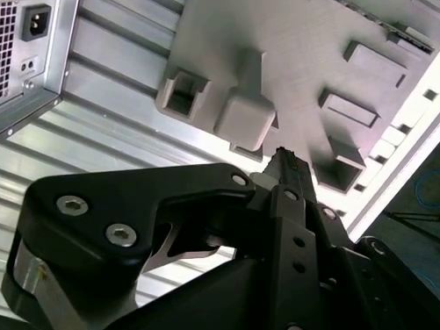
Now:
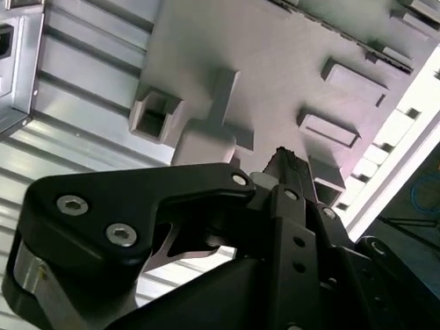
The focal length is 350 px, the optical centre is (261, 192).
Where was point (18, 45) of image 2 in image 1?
[53, 25]
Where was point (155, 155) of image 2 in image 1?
[181, 136]
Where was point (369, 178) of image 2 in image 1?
[386, 160]
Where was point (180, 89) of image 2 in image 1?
[207, 69]
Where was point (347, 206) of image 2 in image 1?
[364, 188]
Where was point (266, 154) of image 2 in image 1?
[290, 132]
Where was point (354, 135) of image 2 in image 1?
[374, 115]
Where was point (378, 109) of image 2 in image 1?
[397, 89]
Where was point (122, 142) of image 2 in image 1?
[148, 123]
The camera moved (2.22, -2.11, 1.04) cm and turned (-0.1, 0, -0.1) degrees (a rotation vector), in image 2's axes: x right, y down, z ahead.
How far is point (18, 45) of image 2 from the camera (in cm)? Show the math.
Same point in image 1: (53, 25)
Lens distortion: too large to triangulate
Depth by eye ≈ 27.4 cm
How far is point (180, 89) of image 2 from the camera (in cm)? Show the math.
Same point in image 1: (207, 69)
Lens distortion: small
Corrected for the turn = (207, 69) rotated by (0.1, 0, 0.1) degrees = (207, 68)
Disparity in x = 207 - 180 = 27 px
Pixels from centre = 207 - 261 = -54 px
Depth = (focal length · move right - pixels from centre · move ahead) / disparity = (350 · 2.22 - (-54) · 1.04) / 27 = (777 - (-56.16)) / 27 = 833.16 / 27 = 30.9 cm
